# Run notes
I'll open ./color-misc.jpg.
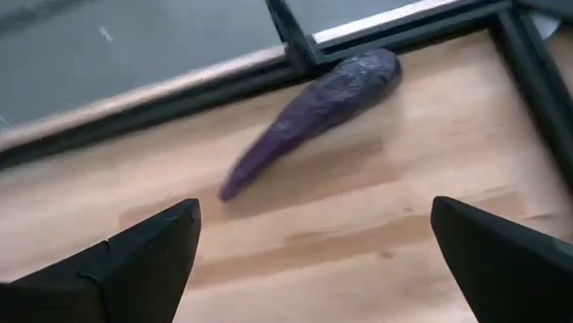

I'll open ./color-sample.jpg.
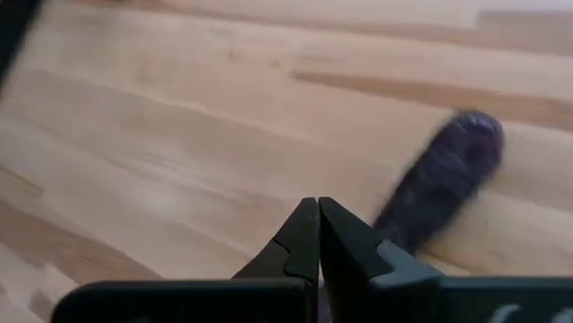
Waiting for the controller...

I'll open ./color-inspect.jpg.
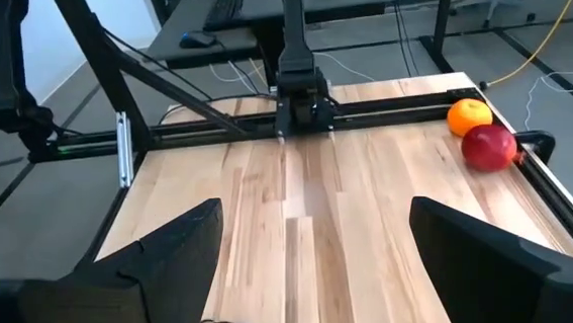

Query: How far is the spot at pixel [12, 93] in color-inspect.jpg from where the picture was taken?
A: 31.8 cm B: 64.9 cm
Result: B
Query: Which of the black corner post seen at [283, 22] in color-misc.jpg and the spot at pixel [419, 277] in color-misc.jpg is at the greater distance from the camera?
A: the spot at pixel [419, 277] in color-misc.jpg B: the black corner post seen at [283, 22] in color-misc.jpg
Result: B
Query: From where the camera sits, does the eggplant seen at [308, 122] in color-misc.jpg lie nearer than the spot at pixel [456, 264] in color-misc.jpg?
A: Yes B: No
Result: B
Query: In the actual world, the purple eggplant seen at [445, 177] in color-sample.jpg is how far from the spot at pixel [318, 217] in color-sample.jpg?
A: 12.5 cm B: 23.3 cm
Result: A
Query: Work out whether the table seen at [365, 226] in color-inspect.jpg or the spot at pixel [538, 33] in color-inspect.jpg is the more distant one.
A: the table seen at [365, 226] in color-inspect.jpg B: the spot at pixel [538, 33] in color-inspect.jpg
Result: B
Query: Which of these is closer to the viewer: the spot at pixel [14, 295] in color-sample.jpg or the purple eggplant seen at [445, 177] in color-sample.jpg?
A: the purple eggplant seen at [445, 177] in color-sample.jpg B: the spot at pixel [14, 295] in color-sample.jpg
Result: A
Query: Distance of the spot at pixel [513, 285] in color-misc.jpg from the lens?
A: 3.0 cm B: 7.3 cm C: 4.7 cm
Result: B
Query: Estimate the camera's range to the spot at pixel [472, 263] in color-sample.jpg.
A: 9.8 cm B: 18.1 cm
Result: B
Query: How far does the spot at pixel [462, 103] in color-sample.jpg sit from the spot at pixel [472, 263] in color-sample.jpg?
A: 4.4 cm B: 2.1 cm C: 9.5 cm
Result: C
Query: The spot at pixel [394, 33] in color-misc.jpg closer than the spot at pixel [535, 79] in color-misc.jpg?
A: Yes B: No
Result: B
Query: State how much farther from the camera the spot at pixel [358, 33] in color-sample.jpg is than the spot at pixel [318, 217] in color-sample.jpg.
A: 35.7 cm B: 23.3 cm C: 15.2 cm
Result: C
